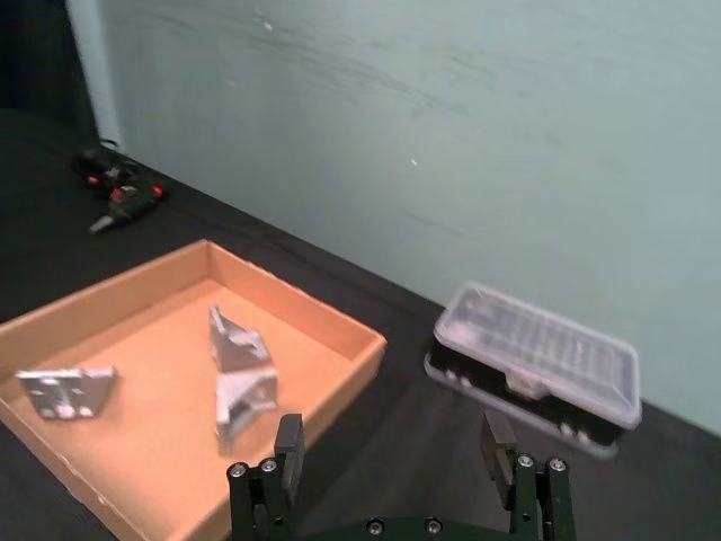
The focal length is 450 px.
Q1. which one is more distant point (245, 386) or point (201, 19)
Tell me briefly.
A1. It would be point (201, 19).

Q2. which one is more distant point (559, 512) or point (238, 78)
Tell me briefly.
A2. It would be point (238, 78).

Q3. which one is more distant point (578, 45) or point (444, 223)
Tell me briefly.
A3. It would be point (444, 223).

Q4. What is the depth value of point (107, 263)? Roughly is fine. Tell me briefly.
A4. It's about 43 cm away.

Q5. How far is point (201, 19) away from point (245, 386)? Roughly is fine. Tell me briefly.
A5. Estimated: 81 cm.

